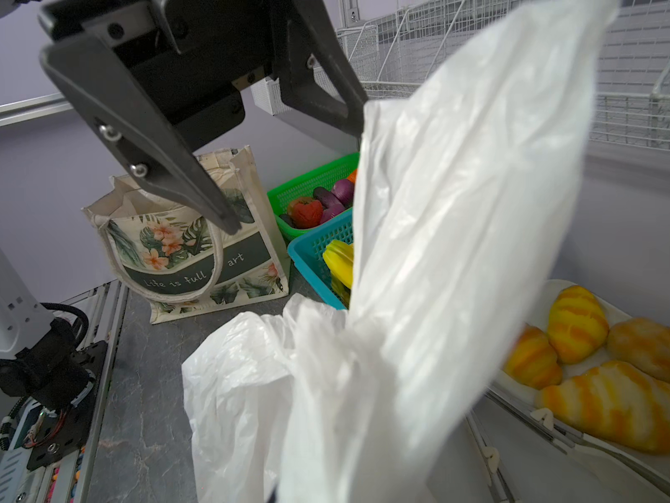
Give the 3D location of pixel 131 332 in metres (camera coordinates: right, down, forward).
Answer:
(-0.416, 0.153, 0.565)

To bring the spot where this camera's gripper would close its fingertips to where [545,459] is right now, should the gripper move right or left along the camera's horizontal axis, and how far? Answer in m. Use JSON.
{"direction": "right", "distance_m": 0.053}

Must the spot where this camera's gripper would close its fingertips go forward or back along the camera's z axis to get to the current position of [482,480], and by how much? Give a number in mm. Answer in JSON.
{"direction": "forward", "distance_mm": 205}

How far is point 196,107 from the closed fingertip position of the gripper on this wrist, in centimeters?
14.5

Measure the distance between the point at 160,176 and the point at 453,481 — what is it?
0.37 m

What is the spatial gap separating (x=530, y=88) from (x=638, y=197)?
472 mm

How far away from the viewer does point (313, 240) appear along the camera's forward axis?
53.0 centimetres

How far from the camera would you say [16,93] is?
48.3 centimetres

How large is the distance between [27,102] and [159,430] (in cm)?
72.0

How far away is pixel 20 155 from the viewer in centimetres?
53.1

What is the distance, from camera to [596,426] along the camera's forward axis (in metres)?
0.30

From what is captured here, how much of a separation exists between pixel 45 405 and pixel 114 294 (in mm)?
302

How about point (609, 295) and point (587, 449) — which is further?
point (609, 295)

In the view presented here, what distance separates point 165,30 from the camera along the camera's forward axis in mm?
113

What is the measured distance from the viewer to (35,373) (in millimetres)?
385

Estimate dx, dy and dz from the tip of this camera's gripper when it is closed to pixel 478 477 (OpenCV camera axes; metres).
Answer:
(0.152, 0.170, 0.208)

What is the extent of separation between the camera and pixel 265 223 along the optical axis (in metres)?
0.51

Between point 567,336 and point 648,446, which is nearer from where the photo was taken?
point 648,446

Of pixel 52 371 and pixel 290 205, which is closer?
pixel 52 371

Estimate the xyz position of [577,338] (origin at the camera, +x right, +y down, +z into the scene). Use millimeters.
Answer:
(305, 103, 371)

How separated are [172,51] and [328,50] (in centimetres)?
6.9

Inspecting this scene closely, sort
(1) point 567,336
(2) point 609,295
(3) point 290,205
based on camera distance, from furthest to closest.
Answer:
1. (3) point 290,205
2. (2) point 609,295
3. (1) point 567,336

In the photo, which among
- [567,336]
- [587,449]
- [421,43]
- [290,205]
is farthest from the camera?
[290,205]

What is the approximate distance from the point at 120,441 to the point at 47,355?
15.5cm

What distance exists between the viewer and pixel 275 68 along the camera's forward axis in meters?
0.16

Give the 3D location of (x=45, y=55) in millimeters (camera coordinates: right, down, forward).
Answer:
(-95, -60, 87)

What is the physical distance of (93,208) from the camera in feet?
1.42
